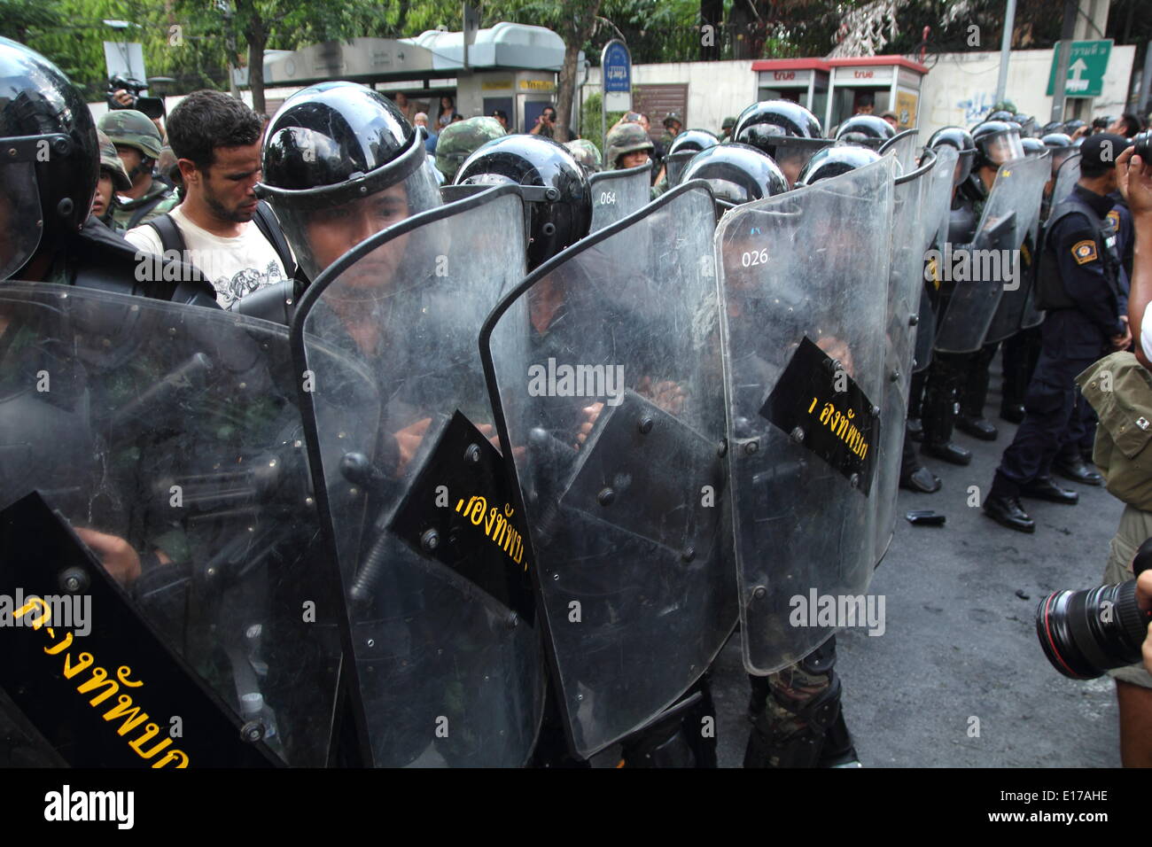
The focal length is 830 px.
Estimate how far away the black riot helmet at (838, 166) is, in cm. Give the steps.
Opposite edges: (796, 184), (880, 155)
Actual size ≈ 32.4 cm
Size in the image = √((880 - 796)² + (184 - 155)²) = 89 px
Depth = focal length × actual size / size in the image = 830 × 32.4 / 89 = 302.2 cm
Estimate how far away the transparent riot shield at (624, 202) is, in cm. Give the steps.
Opposite edges: (650, 162), (589, 233)
Actual size ≈ 39.2 cm
Size in the image = √((650 - 589)² + (233 - 162)²) = 94 px
Depth = focal length × actual size / size in the image = 830 × 39.2 / 94 = 346.1 cm
